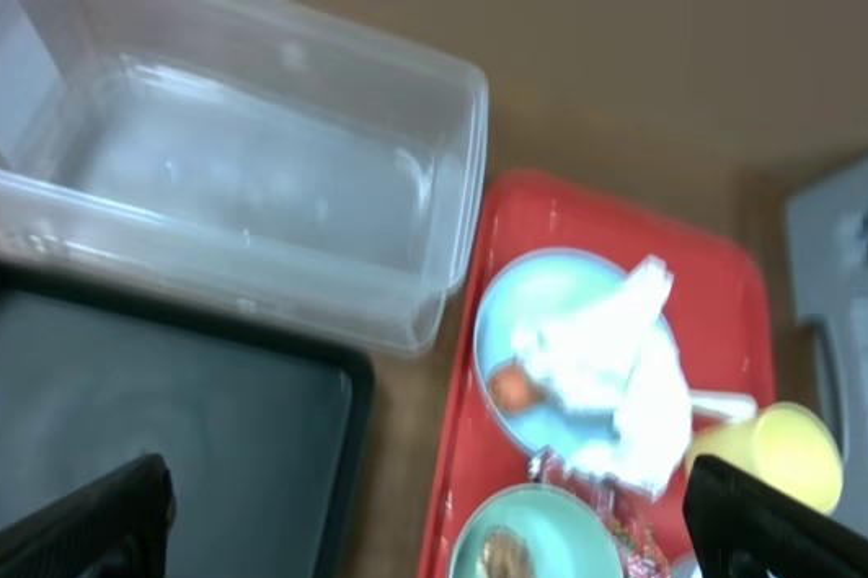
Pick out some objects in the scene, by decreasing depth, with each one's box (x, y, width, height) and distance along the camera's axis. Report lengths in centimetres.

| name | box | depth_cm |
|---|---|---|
| light blue plate | [473, 248, 152, 211] | 45.3 |
| white crumpled napkin | [511, 256, 181, 240] | 39.6 |
| yellow cup | [685, 402, 159, 112] | 38.6 |

